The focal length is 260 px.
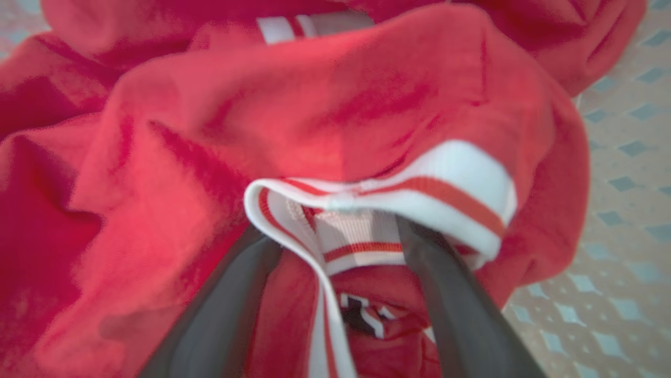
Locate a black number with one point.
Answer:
[358,319]

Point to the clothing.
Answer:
[157, 157]

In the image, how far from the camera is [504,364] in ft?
0.16

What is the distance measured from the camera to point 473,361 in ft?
0.17
